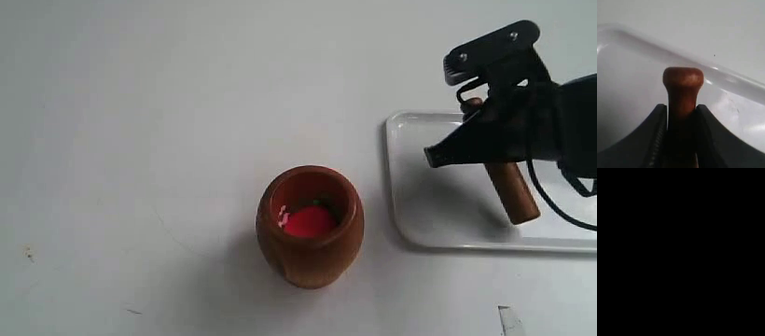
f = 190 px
Please report the distance between the lens and the tray at (613,75). (in centimeters) Number only.
17.7
I need to know which is nearer the camera, the pestle at (682,87) or point (652,33).
pestle at (682,87)
Relative to point (650,110), how far back does point (695,10) sit, in centimeters? Number only.
4.1
What depth does the camera see point (695,74) at, in centimeters? Number only.
10.5
Compute the depth of point (645,77) in camera coordinates. (in centimeters) Number only.
18.5
Depth estimate for point (631,56), please. (in centimeters) Number only.
18.6
